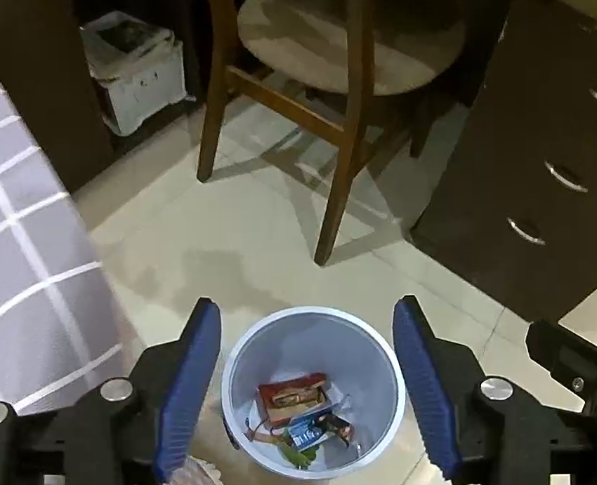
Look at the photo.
### depth of the blue packet
72.4 centimeters

